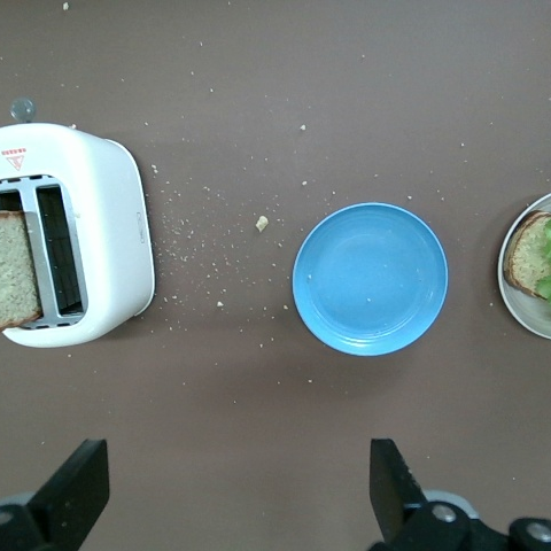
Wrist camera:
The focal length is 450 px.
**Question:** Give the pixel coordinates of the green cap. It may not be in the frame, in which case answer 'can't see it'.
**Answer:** can't see it

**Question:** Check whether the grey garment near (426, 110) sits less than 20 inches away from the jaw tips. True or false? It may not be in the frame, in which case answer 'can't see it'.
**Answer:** can't see it

